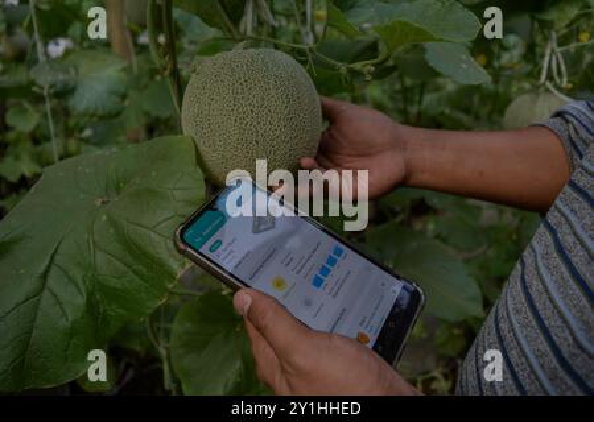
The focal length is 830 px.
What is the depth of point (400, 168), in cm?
94.7
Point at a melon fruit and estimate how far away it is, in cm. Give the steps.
Pixel: (251, 112)
Endpoints: (181, 112), (321, 111)
Size in the image = √((321 − 181)² + (112 − 111)²) = 140 px
Real size ≈ 13.0 cm
Depth = focal length × real size / size in the image = 830 × 13.0 / 140 = 77.1 cm
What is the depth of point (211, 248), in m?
0.79
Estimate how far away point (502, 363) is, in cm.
75.1
